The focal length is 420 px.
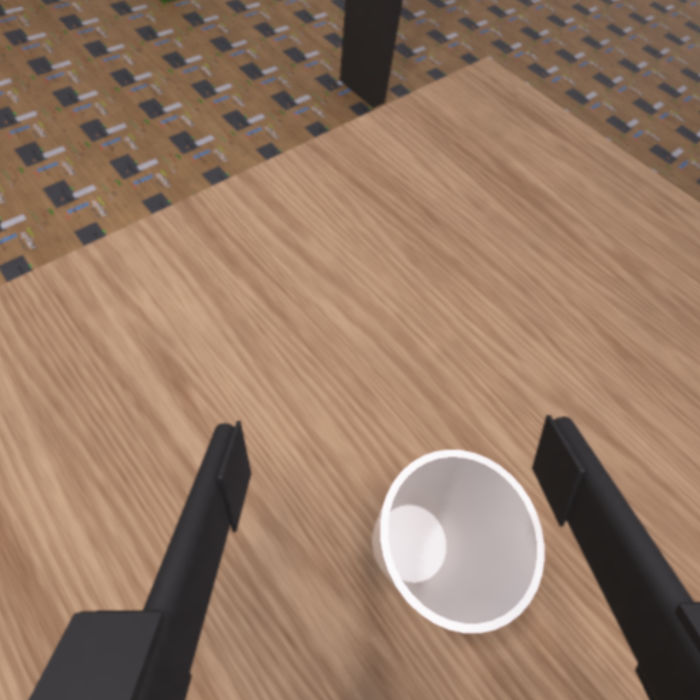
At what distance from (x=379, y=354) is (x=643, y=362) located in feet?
0.79

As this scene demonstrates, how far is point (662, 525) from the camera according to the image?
0.32 meters

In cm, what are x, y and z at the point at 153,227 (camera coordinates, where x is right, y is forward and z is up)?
(-18.6, 40.1, 11.6)

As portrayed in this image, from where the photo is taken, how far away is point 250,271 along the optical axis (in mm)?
389

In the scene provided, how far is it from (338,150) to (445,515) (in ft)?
1.28

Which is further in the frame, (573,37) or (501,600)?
(573,37)

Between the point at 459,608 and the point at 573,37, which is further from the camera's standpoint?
the point at 573,37

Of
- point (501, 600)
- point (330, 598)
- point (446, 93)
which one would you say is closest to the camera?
point (501, 600)

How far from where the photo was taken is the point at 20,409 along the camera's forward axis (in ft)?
1.04

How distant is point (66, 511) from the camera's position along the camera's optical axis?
289 millimetres

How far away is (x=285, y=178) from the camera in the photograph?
445 mm

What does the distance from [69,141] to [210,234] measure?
1.32 metres

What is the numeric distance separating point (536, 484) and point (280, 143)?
1.41 m

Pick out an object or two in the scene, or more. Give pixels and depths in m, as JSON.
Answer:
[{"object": "cup", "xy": [459, 541], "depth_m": 0.279}]

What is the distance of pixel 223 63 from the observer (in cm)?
158.7

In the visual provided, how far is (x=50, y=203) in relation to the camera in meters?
1.22

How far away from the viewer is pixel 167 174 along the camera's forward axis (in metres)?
1.31

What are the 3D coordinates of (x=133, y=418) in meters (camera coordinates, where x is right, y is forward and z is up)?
(-0.163, 0.321, -0.051)
